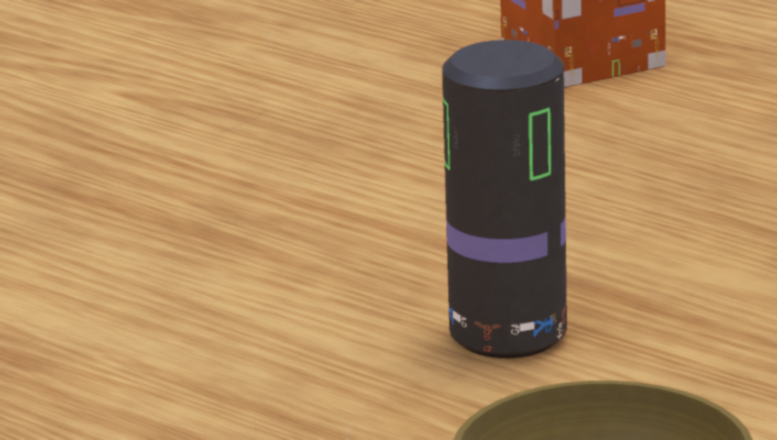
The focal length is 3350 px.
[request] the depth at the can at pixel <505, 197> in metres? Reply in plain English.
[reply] Relative to the camera, the can at pixel <505, 197> sits at a depth of 1.45 metres.
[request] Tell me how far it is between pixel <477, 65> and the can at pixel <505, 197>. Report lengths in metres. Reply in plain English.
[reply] The Euclidean distance from pixel <477, 65> to the can at pixel <505, 197> measures 0.06 metres.
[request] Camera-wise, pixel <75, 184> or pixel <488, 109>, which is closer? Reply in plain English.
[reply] Checking pixel <75, 184> against pixel <488, 109>, the one with less depth is pixel <488, 109>.
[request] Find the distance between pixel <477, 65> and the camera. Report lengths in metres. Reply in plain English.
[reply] The range from the camera to pixel <477, 65> is 1.45 metres.
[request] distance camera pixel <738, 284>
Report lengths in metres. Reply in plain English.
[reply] From the viewpoint of this photo, pixel <738, 284> is 1.55 metres away.
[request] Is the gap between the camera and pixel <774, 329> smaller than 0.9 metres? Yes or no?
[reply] no
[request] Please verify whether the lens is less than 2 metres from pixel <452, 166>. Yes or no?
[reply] yes
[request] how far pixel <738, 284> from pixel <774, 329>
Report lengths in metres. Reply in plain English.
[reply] The segment joining pixel <738, 284> and pixel <774, 329> has a length of 0.05 metres.
